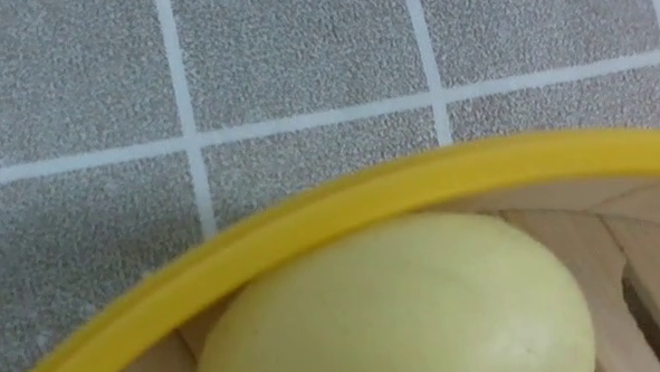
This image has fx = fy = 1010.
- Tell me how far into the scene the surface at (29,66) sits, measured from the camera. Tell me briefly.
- About 18.3 centimetres from the camera.
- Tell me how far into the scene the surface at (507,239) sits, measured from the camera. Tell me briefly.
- About 13.2 centimetres from the camera.
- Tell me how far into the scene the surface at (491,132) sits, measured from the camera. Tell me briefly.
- About 19.8 centimetres from the camera.
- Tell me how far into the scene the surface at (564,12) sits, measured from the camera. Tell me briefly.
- About 20.7 centimetres from the camera.
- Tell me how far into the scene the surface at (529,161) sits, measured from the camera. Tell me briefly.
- About 13.2 centimetres from the camera.
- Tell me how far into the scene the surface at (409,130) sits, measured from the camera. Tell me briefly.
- About 19.5 centimetres from the camera.
